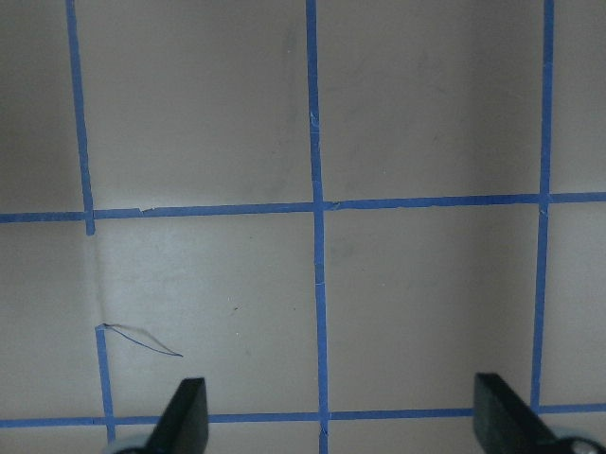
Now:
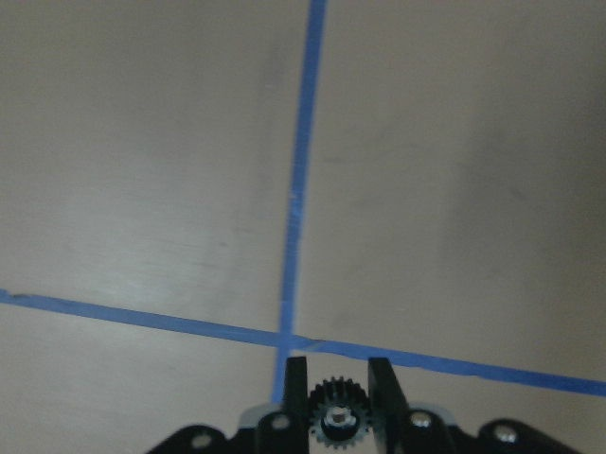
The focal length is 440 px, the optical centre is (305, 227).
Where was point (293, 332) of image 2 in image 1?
[322, 200]
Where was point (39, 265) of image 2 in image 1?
[158, 187]
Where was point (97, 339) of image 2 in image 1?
[201, 228]
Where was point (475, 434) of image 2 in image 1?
on the gripper
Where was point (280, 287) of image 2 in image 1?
[311, 173]
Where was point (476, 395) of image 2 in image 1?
[437, 218]
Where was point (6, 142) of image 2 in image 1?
[127, 112]
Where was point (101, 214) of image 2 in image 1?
[194, 147]
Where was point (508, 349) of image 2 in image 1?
[451, 185]
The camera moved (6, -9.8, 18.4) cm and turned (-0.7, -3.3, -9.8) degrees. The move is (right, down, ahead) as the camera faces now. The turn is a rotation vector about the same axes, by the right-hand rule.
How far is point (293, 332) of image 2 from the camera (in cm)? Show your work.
Match in image 1: (322, 200)
Lens distortion: small
Corrected for the turn = (322, 200) rotated by (0.7, 3.3, 9.8) degrees = (352, 200)
Parallax in y = 200 - 332 = -132 px
Pixels from centre = 200 - 227 = -27 px
Depth = (focal length · move down - pixels from centre · move ahead) / parallax = (440 · (-9.8) - (-27) · 18.4) / (-132) = (-4312 - (-496.8)) / (-132) = -3815.2 / (-132) = 28.9 cm
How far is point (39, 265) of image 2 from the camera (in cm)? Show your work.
Match in image 1: (158, 187)
Lens distortion: small
Corrected for the turn = (158, 187) rotated by (0.7, 3.3, 9.8) degrees = (195, 160)
Parallax in x = 195 - 39 = 156 px
Pixels from centre = 195 - 305 = -110 px
Depth = (focal length · move right - pixels from centre · move ahead) / parallax = (440 · 6 - (-110) · 18.4) / 156 = (2640 - (-2024)) / 156 = 4664 / 156 = 29.9 cm
